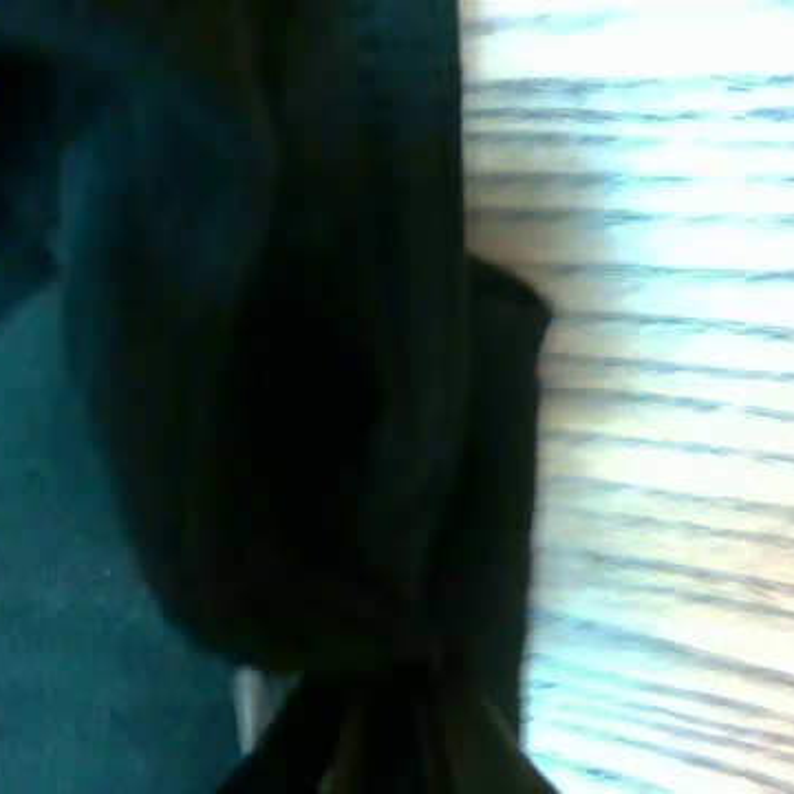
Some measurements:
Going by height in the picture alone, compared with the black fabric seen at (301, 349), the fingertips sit lower.
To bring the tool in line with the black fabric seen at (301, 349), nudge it left.
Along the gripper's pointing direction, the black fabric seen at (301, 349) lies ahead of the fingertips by 5 cm.
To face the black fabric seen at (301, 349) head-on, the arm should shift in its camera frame up.
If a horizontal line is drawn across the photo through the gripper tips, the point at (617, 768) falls below it.
